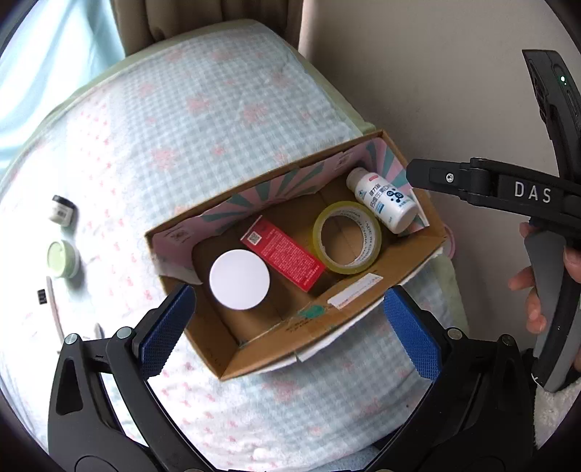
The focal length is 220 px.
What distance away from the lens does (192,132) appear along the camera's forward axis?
0.331 m

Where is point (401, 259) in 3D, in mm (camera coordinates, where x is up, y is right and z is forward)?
(-47, 139, 256)

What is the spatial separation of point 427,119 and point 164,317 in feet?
1.838

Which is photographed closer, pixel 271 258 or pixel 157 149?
pixel 271 258

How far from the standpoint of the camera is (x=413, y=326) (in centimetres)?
7.7

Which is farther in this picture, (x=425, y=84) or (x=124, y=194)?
(x=425, y=84)

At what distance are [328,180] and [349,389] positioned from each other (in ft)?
1.059

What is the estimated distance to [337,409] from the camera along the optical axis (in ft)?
0.830

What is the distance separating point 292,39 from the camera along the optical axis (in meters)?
0.558

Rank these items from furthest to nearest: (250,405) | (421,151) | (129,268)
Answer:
(421,151), (129,268), (250,405)

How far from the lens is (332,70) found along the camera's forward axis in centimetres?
58.9

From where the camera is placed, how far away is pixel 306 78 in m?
0.385

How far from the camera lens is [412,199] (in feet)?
0.868

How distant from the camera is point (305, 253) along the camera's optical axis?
0.898ft

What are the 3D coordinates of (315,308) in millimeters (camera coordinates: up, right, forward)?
(-103, 30, 256)

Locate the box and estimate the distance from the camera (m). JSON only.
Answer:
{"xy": [367, 309], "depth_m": 0.210}

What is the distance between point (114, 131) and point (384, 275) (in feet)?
1.722

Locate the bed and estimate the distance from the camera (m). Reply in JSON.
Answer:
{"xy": [218, 120], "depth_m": 0.343}

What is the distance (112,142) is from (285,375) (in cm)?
50.3
